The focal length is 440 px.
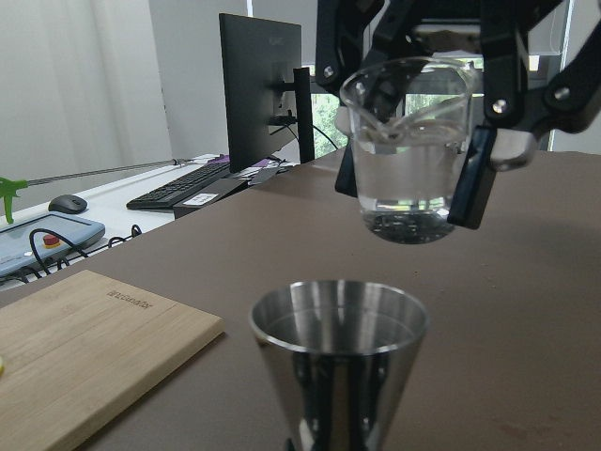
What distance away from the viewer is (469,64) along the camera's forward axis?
15.8 cm

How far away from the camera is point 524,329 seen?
436 mm

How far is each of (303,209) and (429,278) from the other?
319 mm

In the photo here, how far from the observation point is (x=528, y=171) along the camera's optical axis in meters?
0.965

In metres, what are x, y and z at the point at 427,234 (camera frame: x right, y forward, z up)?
(0.051, 0.175, -0.003)

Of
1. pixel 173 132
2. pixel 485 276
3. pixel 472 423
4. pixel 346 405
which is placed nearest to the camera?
pixel 346 405

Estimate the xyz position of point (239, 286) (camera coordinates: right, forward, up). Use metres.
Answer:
(-0.077, 0.548, -0.073)

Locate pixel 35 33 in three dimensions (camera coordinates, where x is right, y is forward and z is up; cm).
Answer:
(-142.0, 231.8, 104.0)

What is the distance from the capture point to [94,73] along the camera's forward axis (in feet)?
7.754

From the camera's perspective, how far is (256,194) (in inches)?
35.43

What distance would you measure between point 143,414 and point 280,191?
2.018 feet

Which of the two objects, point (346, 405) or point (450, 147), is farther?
point (346, 405)

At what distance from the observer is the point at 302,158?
117.1cm

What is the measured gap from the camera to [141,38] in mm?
2187

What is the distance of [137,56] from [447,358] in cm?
230.4

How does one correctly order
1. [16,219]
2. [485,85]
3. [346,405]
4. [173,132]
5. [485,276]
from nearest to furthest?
[485,85]
[346,405]
[485,276]
[16,219]
[173,132]

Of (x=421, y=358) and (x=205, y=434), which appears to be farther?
(x=421, y=358)

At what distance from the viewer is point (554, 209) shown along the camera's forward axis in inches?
29.23

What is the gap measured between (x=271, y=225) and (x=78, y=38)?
2.136m

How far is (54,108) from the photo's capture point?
247.0 cm

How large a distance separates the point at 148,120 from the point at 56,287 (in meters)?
2.004

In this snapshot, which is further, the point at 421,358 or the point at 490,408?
the point at 421,358

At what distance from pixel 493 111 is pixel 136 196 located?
1237mm
